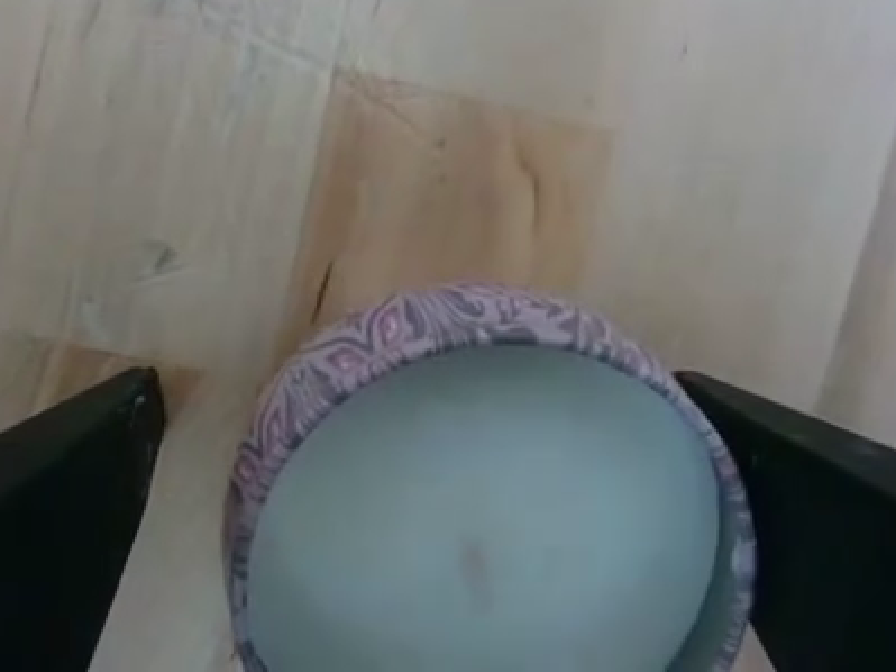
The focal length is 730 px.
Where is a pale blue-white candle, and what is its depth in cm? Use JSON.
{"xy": [481, 524], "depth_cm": 8.4}
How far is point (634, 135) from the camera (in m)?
0.106
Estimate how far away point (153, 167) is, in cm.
10.2
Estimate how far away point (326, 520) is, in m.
0.083
